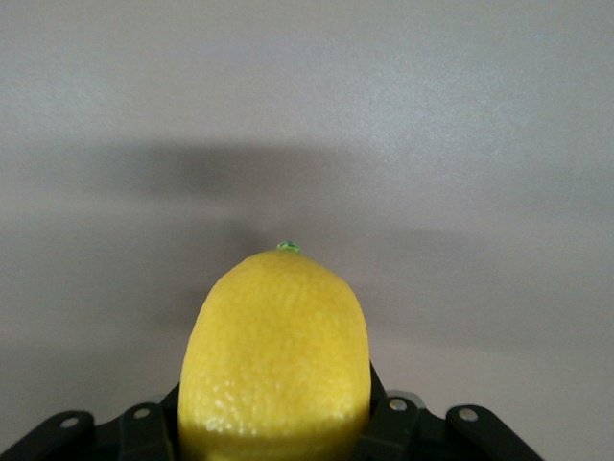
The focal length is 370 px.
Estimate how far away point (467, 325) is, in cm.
23.6
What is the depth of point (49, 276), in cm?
24.0
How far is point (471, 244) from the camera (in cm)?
22.4
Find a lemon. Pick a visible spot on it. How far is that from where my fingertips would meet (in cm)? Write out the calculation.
Where the fingertips would meet: at (284, 367), depth ≈ 16.4 cm
Lemon: at (275, 386), depth ≈ 8.9 cm
Ahead = object depth − fingertip depth = 8.9 − 16.4 = -7.5 cm
Right of the fingertips ≈ 0.3 cm
Down from the fingertips ≈ -2.2 cm
Total distance = √(ahead² + right² + down²) = √((-7.5)² + 0.3² + (-2.2)²) = 7.8 cm
